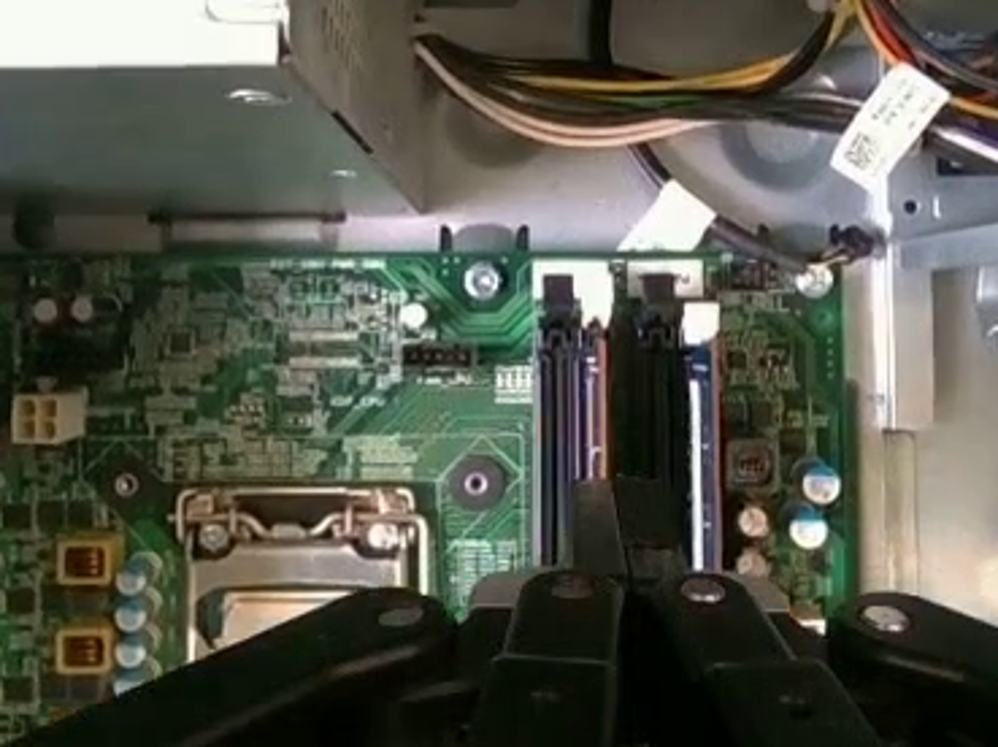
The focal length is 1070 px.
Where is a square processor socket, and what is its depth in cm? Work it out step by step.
Position in the image: (274, 550)
Edges: (186, 573), (429, 550)
Span in the image = √((429 − 186)² + (573 − 550)²) = 244 px
Actual span ≈ 5.1 cm
Distance from the camera = focal length × actual span ÷ span in the image = 1070 × 5.1 ÷ 244 = 22.4 cm
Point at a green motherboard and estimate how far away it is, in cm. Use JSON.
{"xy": [39, 483], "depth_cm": 22.8}
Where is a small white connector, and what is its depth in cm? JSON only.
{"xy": [47, 418], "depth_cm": 21.8}
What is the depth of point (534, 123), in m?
0.227
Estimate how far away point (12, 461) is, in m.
0.228
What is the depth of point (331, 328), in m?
0.231
